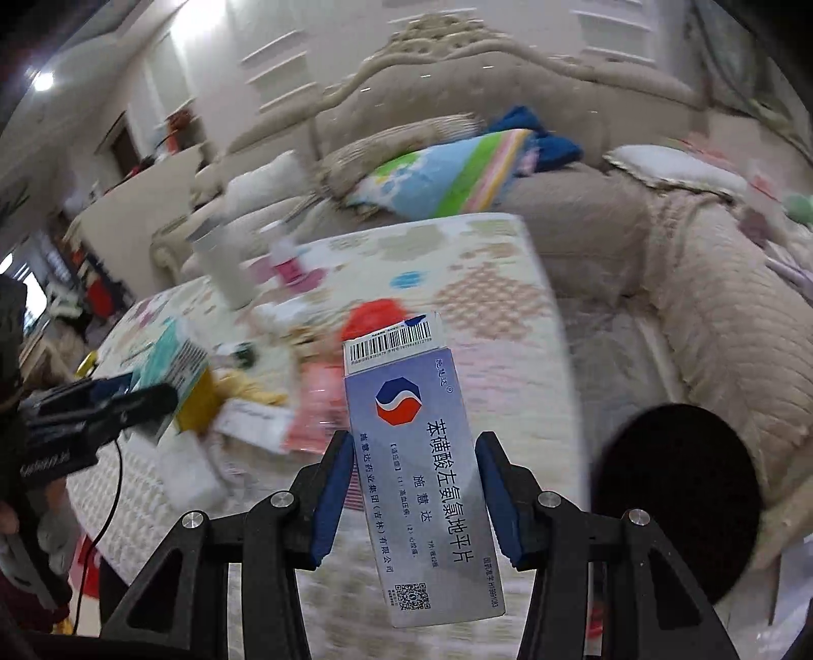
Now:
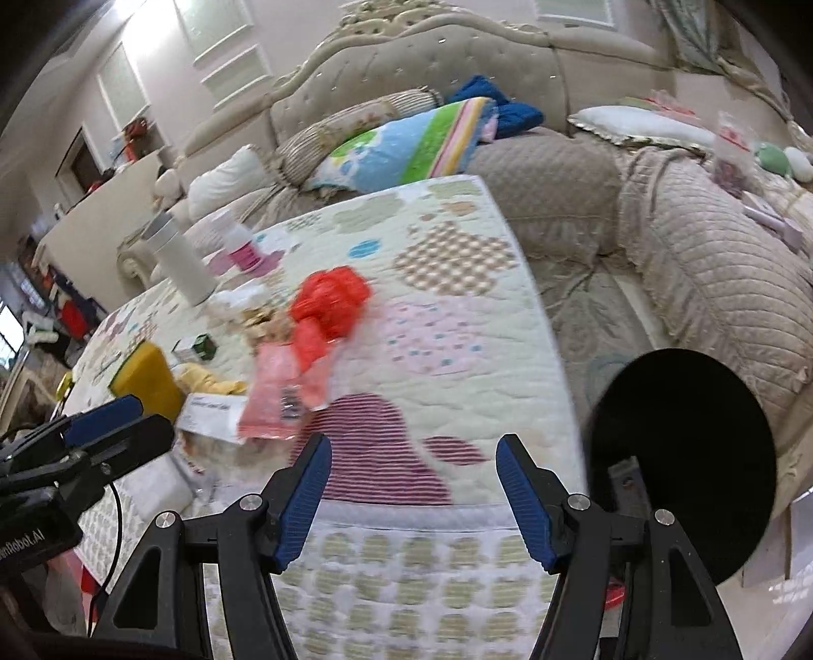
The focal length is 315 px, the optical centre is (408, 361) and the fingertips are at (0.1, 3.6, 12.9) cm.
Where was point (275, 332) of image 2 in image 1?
[321, 354]
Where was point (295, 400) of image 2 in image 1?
[339, 420]
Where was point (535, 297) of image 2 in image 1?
[563, 347]
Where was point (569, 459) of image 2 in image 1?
[577, 495]
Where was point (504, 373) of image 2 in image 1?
[529, 416]
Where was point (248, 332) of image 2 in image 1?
[295, 350]
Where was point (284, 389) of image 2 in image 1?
[329, 409]
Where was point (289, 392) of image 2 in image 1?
[334, 412]
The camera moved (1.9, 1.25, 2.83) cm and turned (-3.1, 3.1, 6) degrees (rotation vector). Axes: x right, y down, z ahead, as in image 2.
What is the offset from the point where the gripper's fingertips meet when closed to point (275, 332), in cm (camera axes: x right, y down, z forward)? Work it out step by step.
In image 1: (321, 354)
Lens distortion: too large to triangulate
Depth ≈ 27.4 cm
Right of the camera ≈ -12.5 cm
Down from the camera ≈ -2.7 cm
Offset = (right, down, depth) − fingertips = (-12.5, -2.7, 27.4) − (0.1, 3.6, 12.9) = (-12.6, -6.3, 14.5) cm
Is that point where the fingertips would close? no
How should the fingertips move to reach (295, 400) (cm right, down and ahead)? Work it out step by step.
In image 1: (339, 420)
Lens distortion: too large to triangulate
Depth ≈ 22.3 cm
Right of the camera ≈ -8.4 cm
Down from the camera ≈ 3.0 cm
Offset = (right, down, depth) − fingertips = (-8.4, 3.0, 22.3) − (0.1, 3.6, 12.9) = (-8.5, -0.6, 9.4) cm
Is that point where the fingertips would close? no
